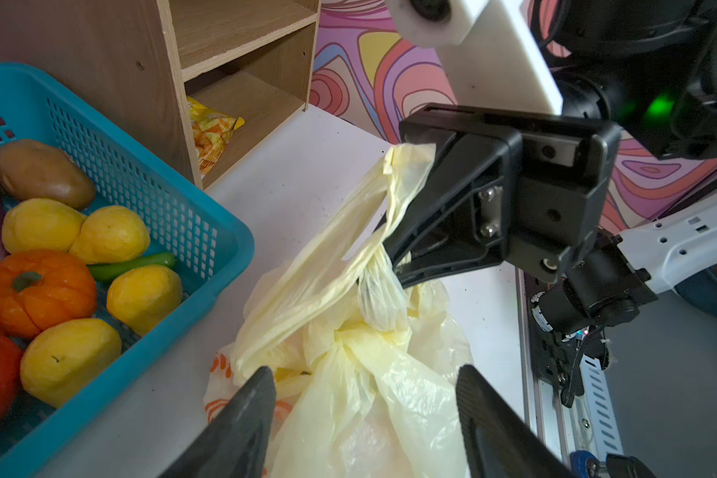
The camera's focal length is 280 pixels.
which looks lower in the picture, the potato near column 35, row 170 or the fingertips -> The fingertips are lower in the picture.
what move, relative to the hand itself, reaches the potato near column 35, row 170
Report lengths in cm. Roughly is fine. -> That's 34 centimetres left, 1 centimetre up and 22 centimetres forward.
